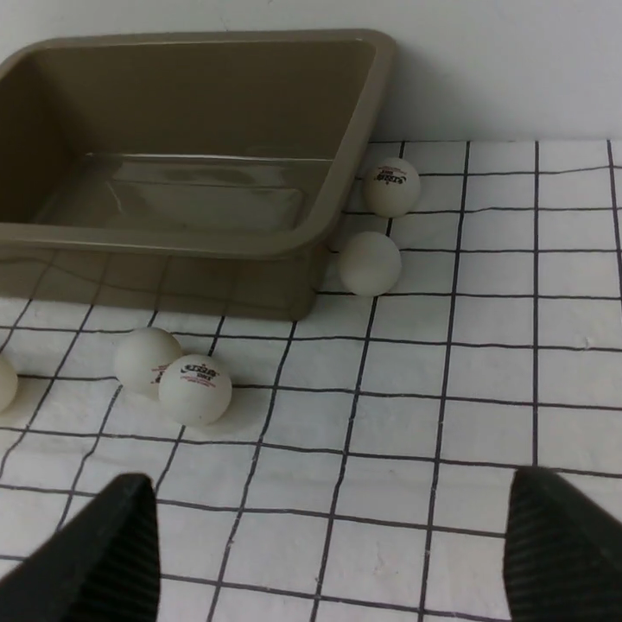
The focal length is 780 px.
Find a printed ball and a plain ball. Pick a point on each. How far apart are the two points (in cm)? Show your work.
Printed ball: at (196, 385), depth ≈ 41.9 cm
Plain ball: at (369, 262), depth ≈ 47.6 cm
Offset across the image ≈ 12.0 cm
Depth offset = 47.6 - 41.9 = 5.7 cm
Straight-line distance = √(offset across the image² + depth offset²) = √(12.0² + 5.7²) = 13.3 cm
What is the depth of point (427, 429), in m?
0.418
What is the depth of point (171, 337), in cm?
45.3
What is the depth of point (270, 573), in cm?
37.6
